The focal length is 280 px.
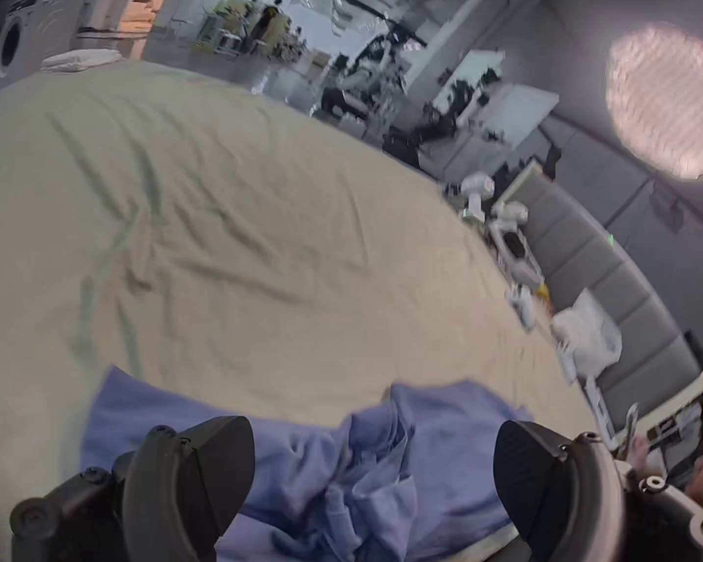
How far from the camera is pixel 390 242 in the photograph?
48.2 centimetres

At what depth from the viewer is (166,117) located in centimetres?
39.4

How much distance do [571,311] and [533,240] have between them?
1.268 ft

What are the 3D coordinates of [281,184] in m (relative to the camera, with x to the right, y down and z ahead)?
(-0.112, -0.154, 0.422)

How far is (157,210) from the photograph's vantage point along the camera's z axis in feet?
0.831

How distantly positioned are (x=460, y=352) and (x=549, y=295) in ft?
2.593

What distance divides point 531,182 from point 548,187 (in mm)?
104

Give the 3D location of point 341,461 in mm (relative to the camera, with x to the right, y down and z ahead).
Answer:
(-10, 129, 173)

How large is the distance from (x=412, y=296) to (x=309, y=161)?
1.173ft

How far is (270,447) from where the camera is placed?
0.155 metres

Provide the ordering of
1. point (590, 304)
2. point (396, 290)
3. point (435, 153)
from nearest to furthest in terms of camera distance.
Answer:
1. point (396, 290)
2. point (590, 304)
3. point (435, 153)

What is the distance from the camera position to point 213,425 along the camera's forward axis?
0.248 ft

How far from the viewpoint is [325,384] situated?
0.229 metres

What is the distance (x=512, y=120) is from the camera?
7.966ft

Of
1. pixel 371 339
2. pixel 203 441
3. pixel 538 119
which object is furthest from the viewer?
pixel 538 119

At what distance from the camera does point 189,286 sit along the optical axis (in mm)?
221

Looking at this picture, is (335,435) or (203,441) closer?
(203,441)

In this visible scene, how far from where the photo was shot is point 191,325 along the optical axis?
0.656 feet

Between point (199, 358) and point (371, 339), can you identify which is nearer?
point (199, 358)

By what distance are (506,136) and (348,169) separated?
279.7cm

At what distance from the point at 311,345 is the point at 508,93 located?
3921 mm

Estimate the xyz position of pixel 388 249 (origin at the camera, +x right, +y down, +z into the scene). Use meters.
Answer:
(0.061, -0.053, 0.459)

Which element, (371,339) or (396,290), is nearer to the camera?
(371,339)
